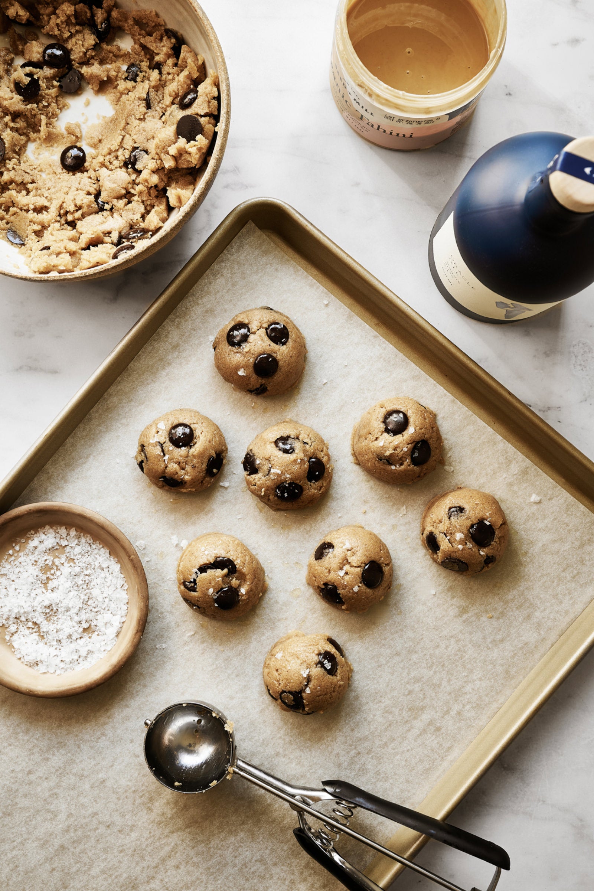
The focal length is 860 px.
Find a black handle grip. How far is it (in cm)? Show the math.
Location: (421, 822)
Edges: (323, 782), (508, 862)
Size in pixels = √((508 - 323)² + (862 - 782)²) = 202 px
Physical size ≈ 8.4 cm
Distance from the camera = focal length · physical size / size in pixels = 860 · 8.4 / 202 = 35.8 cm
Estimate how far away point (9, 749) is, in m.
0.412
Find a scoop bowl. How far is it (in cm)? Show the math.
Location: (190, 747)
Edges: (145, 721), (228, 770)
Size in pixels = √((228 - 145)² + (770 - 721)²) = 96 px
Physical size ≈ 4.5 cm
Distance from the camera = focal length · physical size / size in pixels = 860 · 4.5 / 96 = 40.3 cm
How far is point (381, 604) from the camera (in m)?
0.423
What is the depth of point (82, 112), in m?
0.414
